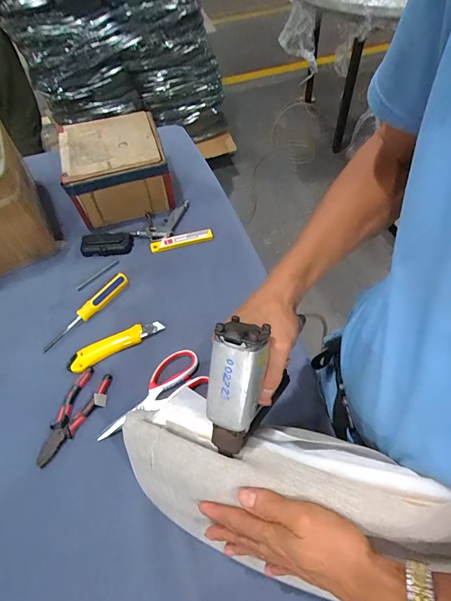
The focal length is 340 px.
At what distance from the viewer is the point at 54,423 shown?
526 mm

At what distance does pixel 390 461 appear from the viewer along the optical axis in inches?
12.80

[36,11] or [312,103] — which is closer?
[36,11]

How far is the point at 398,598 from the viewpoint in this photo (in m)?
0.232

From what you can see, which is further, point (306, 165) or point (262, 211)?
point (306, 165)

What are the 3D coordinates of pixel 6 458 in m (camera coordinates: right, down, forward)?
(-0.332, 0.240, 0.512)

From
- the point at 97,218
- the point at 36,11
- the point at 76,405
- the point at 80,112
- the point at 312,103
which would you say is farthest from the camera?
the point at 312,103

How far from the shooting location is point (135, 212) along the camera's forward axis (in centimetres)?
77.4

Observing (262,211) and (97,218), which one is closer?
(97,218)

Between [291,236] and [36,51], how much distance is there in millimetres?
1462

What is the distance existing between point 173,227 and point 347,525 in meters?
0.630

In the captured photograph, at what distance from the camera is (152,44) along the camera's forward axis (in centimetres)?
157.7

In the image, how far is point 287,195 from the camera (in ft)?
6.425

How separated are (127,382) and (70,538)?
0.217m

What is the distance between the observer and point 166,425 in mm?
349

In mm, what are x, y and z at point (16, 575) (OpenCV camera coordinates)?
(-266, 349, 429)

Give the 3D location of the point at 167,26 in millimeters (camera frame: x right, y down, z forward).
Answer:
(-261, -1235, 1520)

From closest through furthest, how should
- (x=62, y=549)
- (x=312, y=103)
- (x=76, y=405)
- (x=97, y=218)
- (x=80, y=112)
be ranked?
(x=62, y=549) → (x=76, y=405) → (x=97, y=218) → (x=80, y=112) → (x=312, y=103)

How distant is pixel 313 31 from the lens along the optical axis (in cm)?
169.3

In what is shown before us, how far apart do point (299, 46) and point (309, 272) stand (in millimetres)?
1869

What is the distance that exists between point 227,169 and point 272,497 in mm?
1982

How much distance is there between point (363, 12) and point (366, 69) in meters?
0.835

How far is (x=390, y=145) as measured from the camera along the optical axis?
360 millimetres
